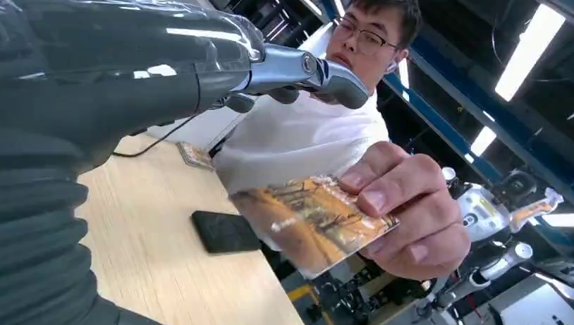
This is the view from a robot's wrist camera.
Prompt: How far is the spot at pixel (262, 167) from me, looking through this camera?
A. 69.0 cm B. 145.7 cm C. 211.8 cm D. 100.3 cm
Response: A

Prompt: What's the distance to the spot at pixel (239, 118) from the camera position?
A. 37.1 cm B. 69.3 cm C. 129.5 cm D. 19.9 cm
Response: B

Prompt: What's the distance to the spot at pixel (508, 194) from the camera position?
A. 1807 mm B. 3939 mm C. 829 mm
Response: A

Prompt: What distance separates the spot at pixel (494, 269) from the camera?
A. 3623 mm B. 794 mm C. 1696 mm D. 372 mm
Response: C

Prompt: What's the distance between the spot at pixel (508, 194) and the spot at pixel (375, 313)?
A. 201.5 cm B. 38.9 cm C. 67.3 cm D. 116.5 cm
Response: D

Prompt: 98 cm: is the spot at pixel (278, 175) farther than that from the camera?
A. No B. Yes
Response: A

